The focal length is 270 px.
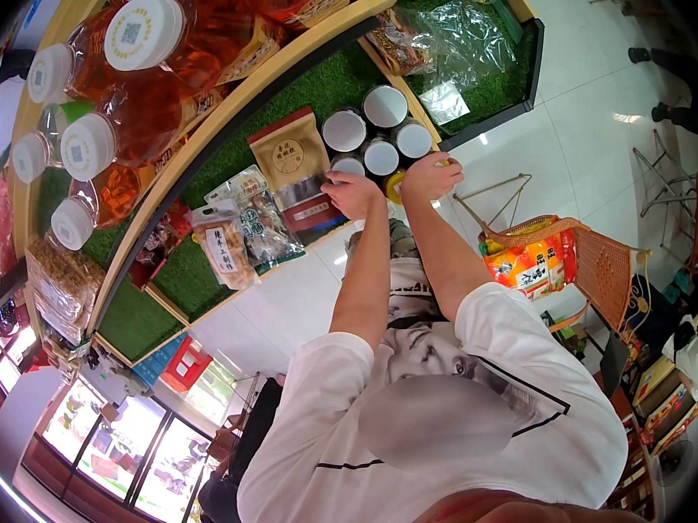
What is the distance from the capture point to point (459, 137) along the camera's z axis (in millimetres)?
597

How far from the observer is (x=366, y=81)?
1.769 feet

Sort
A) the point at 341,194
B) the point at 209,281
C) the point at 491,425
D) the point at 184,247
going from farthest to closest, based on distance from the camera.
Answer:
the point at 209,281, the point at 184,247, the point at 341,194, the point at 491,425

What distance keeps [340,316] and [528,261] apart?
2.815ft

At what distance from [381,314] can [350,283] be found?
0.208 feet

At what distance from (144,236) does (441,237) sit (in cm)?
51.2

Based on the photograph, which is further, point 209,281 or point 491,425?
point 209,281

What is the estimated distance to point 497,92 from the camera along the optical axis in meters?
0.573

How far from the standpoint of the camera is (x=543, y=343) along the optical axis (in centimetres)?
21.3

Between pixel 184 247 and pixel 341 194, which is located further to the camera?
pixel 184 247

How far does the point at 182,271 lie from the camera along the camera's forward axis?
0.879 meters

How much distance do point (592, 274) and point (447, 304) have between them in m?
0.910

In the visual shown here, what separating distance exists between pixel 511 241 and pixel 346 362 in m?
0.756

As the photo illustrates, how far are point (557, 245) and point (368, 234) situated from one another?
85.2cm

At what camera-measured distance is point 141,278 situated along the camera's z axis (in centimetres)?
82.6

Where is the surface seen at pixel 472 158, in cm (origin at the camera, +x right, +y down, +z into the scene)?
(66.0, -55.1, 124.9)

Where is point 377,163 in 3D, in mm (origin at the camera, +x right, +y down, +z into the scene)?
(59, -199, 518)

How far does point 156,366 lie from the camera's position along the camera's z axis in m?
1.564

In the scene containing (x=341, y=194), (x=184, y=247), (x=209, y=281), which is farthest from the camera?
(x=209, y=281)

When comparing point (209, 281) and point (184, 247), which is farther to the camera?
point (209, 281)

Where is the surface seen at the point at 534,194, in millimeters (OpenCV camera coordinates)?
(999, -360, 1153)

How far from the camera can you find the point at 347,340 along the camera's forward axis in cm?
31.1

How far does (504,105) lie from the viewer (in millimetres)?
578
